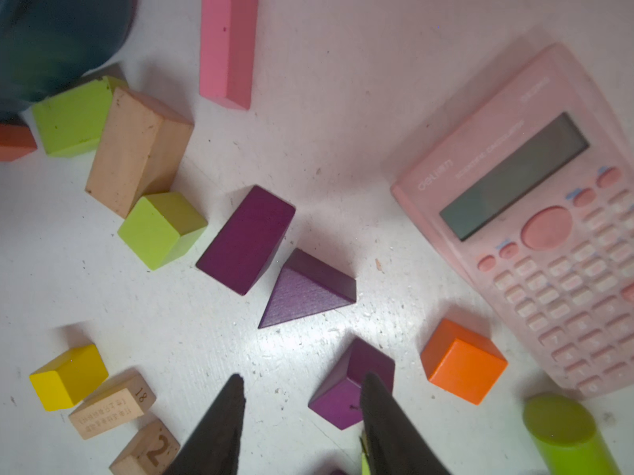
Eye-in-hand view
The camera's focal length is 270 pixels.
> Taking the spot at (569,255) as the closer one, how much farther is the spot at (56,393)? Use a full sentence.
The offset in depth of the spot at (56,393) relative to the spot at (569,255) is 5 cm.
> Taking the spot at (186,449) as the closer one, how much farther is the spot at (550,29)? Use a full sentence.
The offset in depth of the spot at (550,29) relative to the spot at (186,449) is 7 cm.
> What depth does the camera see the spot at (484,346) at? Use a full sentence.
From the viewpoint of this photo, the spot at (484,346) is 15 cm away.
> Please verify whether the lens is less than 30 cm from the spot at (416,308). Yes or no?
yes
